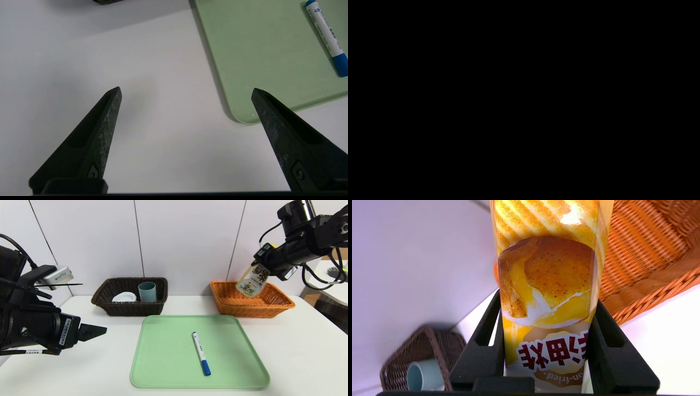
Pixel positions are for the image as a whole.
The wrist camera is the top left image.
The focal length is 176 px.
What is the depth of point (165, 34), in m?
0.311
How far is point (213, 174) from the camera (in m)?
0.285
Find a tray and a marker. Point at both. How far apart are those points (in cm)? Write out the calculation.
Tray: at (244, 54), depth ≈ 30.6 cm
Marker: at (326, 35), depth ≈ 29.6 cm
Difference across the image ≈ 14.0 cm
Depth difference = 30.6 - 29.6 = 1.0 cm
Distance = √(difference across the image² + depth difference²) = √(14.0² + 1.0²) = 14.0 cm
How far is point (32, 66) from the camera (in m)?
0.305
